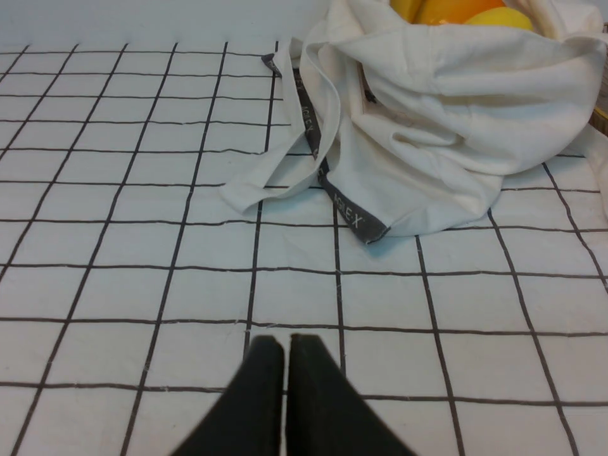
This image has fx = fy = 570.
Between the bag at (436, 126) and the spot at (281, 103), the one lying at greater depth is the spot at (281, 103).
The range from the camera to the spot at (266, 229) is 35.0 cm.
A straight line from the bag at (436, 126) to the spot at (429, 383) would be 17.1 cm long.
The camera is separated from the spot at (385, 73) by 36.1 cm.
